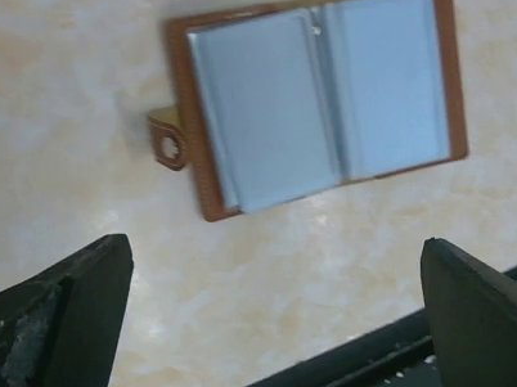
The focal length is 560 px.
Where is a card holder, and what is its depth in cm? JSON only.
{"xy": [317, 77], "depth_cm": 29.0}
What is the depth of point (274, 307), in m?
0.318
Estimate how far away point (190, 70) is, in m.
0.273
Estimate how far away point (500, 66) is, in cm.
34.3
